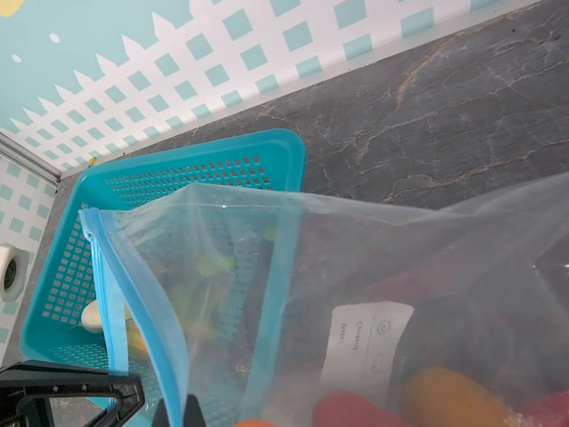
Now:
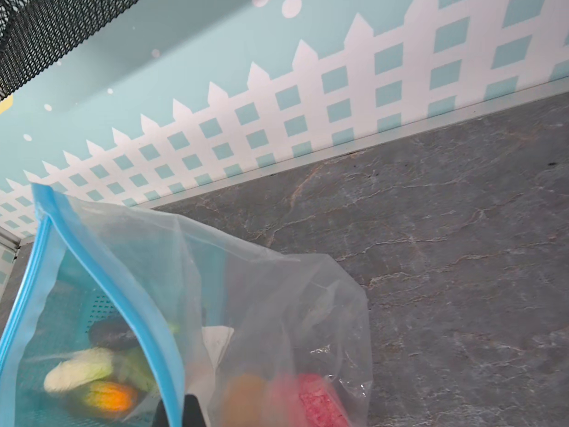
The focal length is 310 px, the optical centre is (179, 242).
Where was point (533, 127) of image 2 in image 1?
out of view
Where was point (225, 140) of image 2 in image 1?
[302, 18]
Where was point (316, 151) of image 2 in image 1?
[441, 23]
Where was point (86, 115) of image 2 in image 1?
out of view
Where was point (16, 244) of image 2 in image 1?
[57, 177]
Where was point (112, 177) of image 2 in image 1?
[153, 88]
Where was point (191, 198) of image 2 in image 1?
[251, 108]
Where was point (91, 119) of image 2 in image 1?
[126, 1]
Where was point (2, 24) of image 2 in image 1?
out of view
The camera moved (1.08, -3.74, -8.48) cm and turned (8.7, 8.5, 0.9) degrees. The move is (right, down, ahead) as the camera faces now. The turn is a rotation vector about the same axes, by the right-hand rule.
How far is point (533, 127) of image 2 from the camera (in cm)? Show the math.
Same point in image 1: out of view, so can't triangulate
Estimated depth ~ 34.7 cm
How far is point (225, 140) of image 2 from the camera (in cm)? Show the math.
Same point in image 1: (302, 18)
Lens distortion: small, but non-square pixels can throw off triangulation
Estimated depth ~ 51.3 cm
